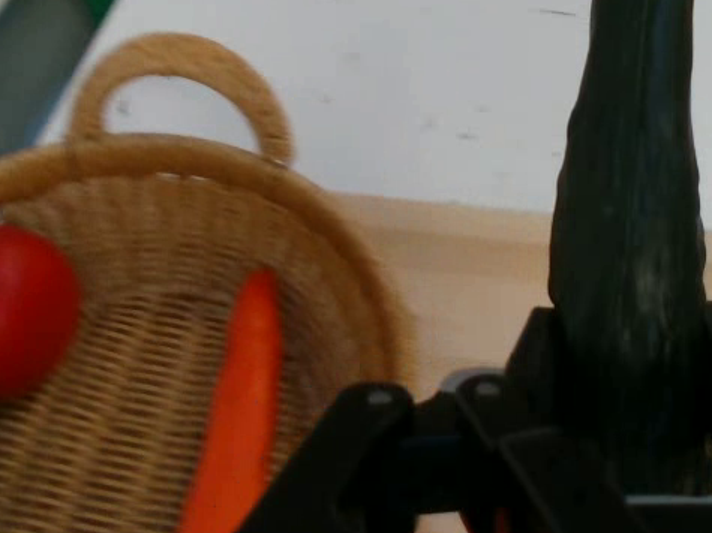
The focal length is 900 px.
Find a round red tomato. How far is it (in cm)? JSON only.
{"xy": [27, 285], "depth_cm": 39.4}
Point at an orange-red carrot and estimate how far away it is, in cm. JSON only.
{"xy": [231, 481], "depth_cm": 37.7}
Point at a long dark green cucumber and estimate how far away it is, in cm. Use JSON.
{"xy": [627, 255], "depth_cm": 16.4}
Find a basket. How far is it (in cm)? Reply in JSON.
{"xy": [161, 219], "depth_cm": 45.2}
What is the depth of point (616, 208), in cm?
16.7
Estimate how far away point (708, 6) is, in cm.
61.4
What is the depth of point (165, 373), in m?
0.433
